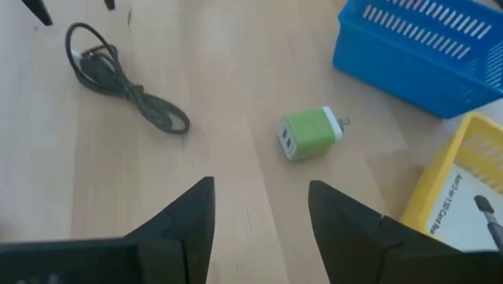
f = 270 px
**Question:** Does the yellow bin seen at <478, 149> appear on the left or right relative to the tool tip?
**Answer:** It's right for the yellow bin seen at <478, 149>.

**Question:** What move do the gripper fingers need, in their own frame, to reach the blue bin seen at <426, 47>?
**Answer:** Looks like 195 mm right, 57 mm up and 232 mm forward.

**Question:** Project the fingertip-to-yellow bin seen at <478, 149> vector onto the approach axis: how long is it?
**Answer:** Estimated 99 mm.

